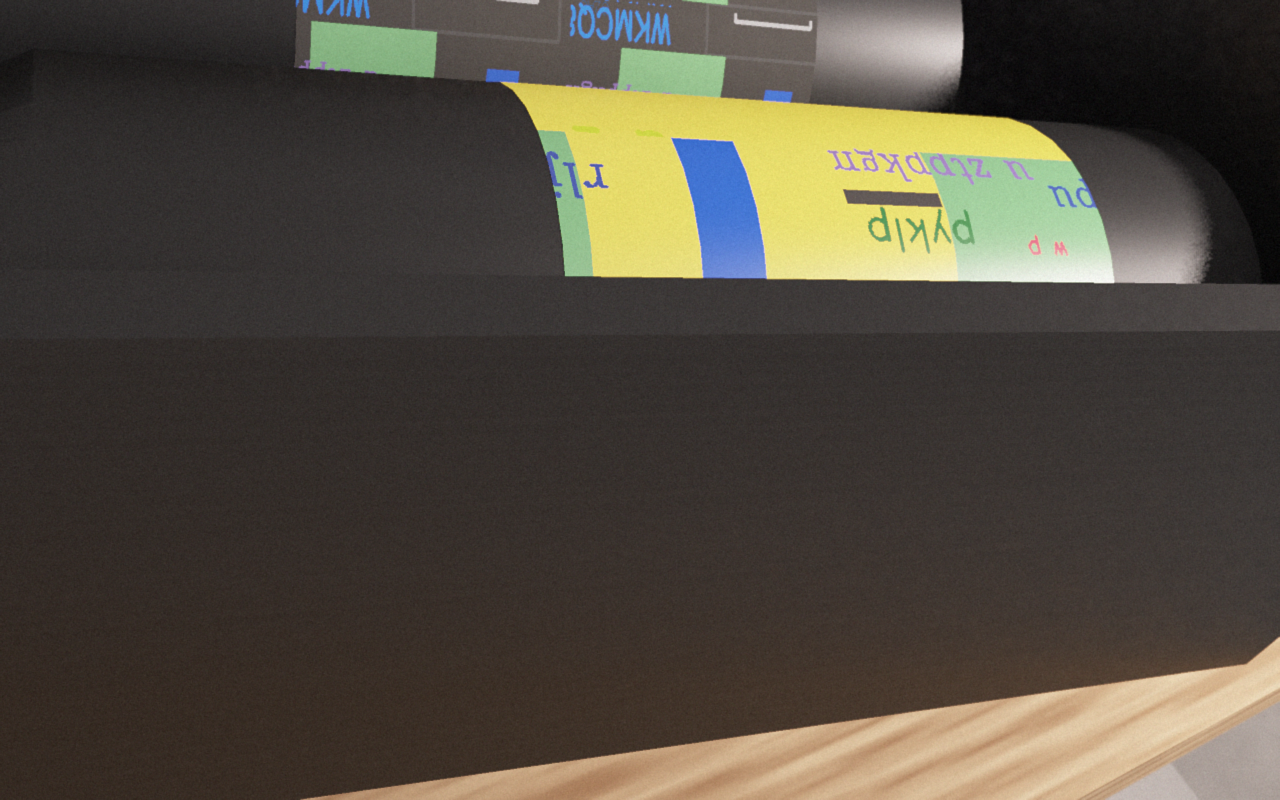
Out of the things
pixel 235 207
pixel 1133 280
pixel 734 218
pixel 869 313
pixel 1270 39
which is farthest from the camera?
pixel 1270 39

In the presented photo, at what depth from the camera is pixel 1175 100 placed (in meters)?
0.333

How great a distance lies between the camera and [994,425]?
0.670 feet

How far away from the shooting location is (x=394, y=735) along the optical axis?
228mm

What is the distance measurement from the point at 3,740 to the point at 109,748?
0.051 ft

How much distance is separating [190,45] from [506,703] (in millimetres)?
135

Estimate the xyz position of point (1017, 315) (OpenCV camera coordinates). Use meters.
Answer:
(0.052, -0.012, 0.188)

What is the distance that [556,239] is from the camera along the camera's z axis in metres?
0.221

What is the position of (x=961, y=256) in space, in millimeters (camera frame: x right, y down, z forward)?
(60, -27, 253)

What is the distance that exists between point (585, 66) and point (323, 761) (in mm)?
148

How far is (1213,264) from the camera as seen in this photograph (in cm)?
27.9

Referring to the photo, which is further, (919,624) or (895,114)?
(895,114)

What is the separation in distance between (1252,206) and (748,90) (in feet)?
0.391

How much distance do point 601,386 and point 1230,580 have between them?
17.5 cm

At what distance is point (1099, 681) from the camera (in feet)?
1.013

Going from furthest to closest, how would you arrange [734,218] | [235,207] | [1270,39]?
[1270,39] → [734,218] → [235,207]

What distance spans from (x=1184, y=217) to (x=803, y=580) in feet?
0.396

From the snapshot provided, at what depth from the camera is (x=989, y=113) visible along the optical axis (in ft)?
1.301

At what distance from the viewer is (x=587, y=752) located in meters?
0.257

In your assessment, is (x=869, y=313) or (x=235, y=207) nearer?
(x=869, y=313)

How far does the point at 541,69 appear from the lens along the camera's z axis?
0.283m

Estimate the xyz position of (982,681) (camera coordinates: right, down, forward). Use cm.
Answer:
(7.2, 5.9, 28.7)

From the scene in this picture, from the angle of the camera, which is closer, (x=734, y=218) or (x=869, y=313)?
(x=869, y=313)
